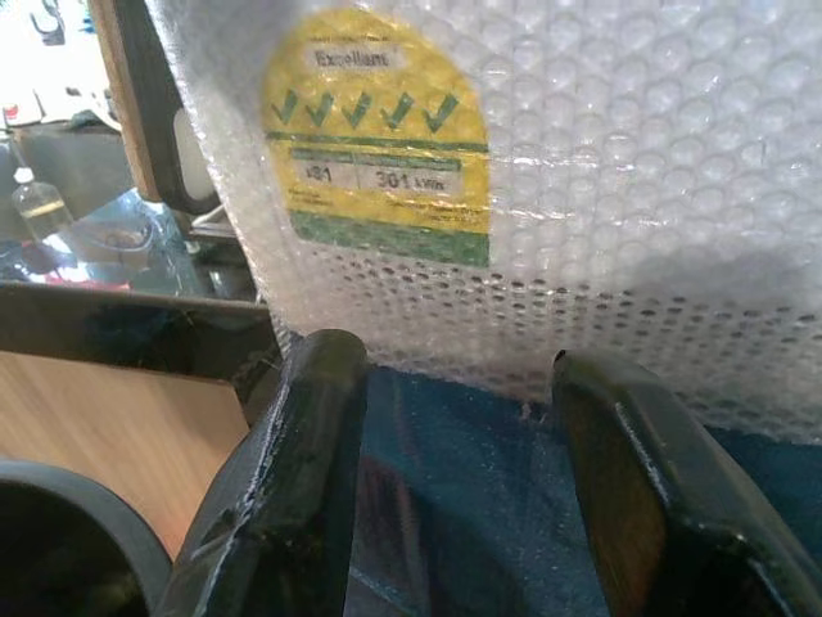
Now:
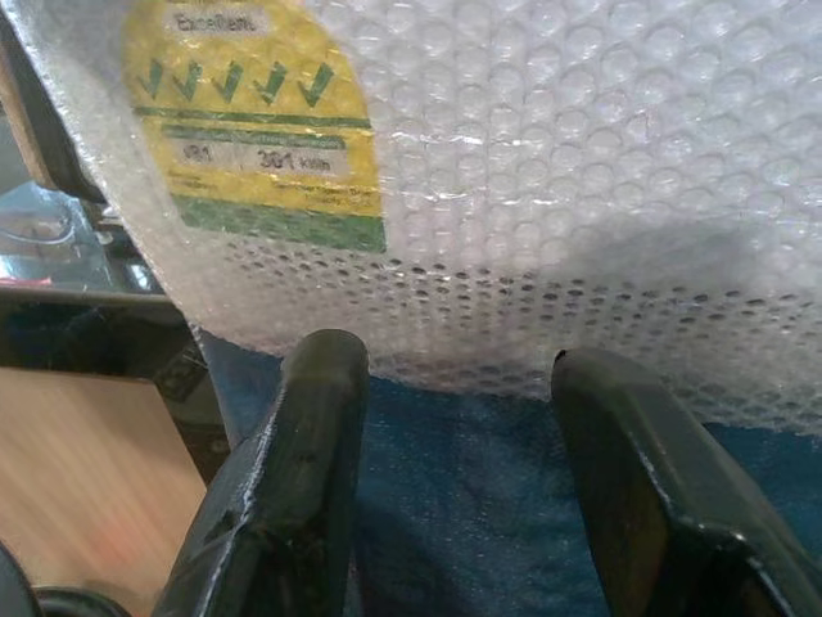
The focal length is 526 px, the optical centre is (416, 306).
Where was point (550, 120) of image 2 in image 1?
[665, 146]
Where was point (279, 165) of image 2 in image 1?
[395, 184]
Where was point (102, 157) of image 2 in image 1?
[229, 176]
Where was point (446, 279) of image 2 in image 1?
[546, 293]
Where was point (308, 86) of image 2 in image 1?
[433, 115]
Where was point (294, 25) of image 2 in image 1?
[426, 60]
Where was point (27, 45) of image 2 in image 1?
[179, 80]
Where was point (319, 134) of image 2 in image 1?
[437, 157]
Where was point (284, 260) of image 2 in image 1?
[389, 272]
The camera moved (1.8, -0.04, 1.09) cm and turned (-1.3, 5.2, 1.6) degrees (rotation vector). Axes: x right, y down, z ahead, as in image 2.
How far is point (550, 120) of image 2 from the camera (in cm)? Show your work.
Same point in image 1: (665, 146)
Lens distortion: small
With the camera's turn undone = (665, 146) rotated by (1.3, -5.2, -1.6) degrees = (606, 133)
Disparity in x = 606 − 550 = 56 px
Pixels from centre = 606 − 416 = 190 px
Depth = (focal length × move right − pixels from centre × move ahead) / disparity = (526 × 1.8 − 190 × 1.09) / 56 = (946.8 − 207.1) / 56 = 739.7 / 56 = 13.2 cm
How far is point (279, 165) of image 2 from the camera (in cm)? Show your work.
Same point in image 1: (395, 184)
Lens distortion: small
With the camera's turn undone = (395, 184) rotated by (1.3, -5.2, -1.6) degrees = (343, 172)
Disparity in x = 343 − 279 = 64 px
Pixels from centre = 343 − 416 = -73 px
Depth = (focal length × move right − pixels from centre × move ahead) / disparity = (526 × 1.8 − (-73) × 1.09) / 64 = (946.8 − (-79.57)) / 64 = 1026.37 / 64 = 16.0 cm
